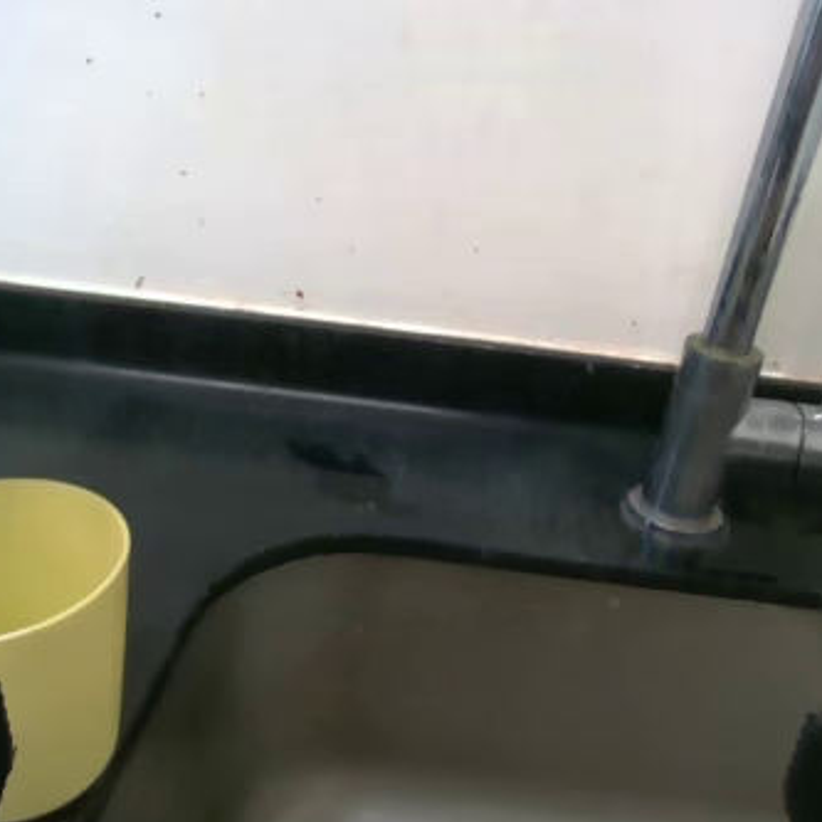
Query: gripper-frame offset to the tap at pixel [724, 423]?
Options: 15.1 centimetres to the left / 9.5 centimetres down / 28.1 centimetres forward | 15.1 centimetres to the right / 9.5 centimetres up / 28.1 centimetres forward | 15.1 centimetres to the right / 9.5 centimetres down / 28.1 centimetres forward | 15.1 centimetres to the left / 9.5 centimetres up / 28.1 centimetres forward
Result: 15.1 centimetres to the right / 9.5 centimetres down / 28.1 centimetres forward
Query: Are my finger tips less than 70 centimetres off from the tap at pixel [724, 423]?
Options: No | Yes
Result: Yes
